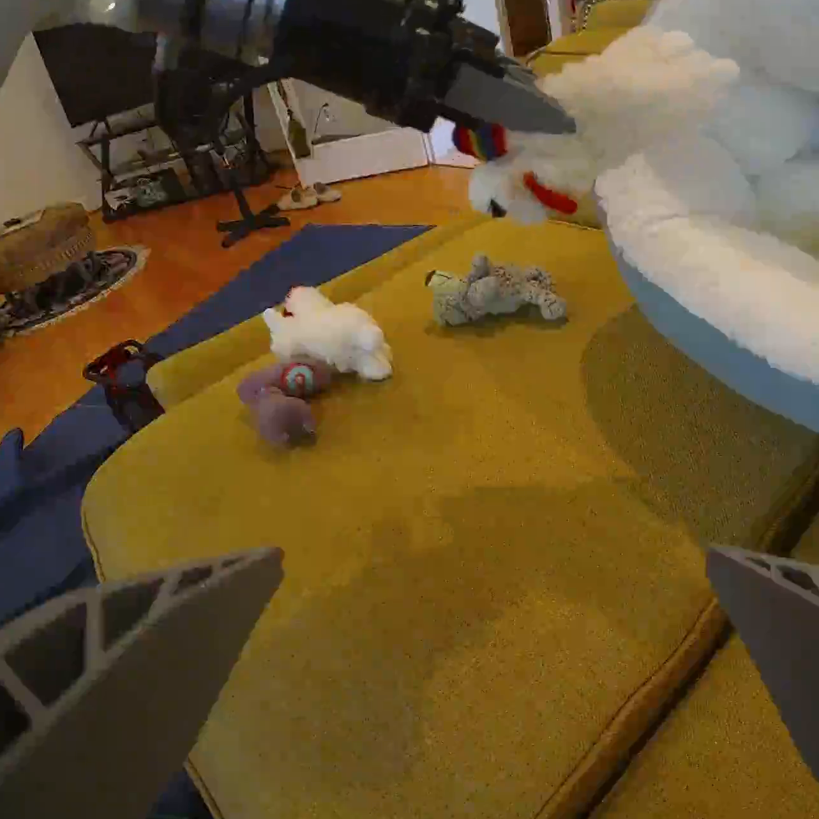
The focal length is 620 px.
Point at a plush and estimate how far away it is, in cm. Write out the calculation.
Position in the image: (496, 290)
Edges: (432, 290), (554, 284)
Size in the image = sqrt((554 - 432)**2 + (290 - 284)**2) = 122 px
True size ~ 12.1 cm
Depth = focal length * true size / size in the image = 620 * 12.1 / 122 = 61.5 cm
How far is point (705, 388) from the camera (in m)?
0.502
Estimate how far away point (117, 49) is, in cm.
365.3
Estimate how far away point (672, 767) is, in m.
0.305
